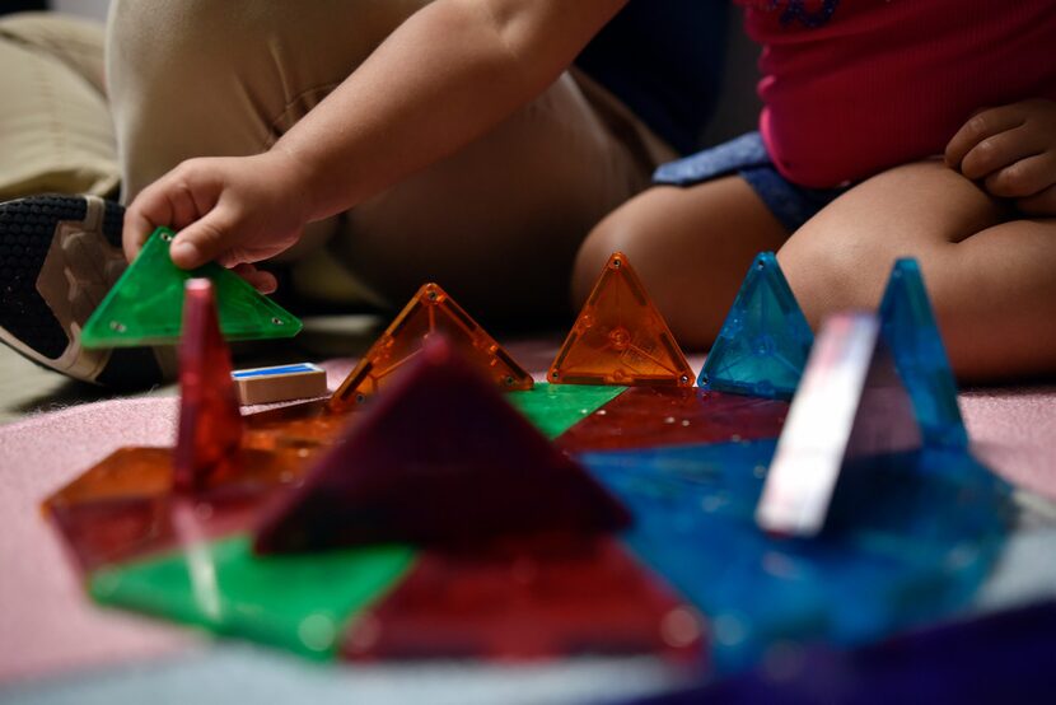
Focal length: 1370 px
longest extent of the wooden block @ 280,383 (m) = 0.041
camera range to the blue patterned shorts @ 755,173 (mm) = 763
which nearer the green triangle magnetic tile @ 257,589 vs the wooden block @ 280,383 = green triangle magnetic tile
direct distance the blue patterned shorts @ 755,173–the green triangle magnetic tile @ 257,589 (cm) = 45.5
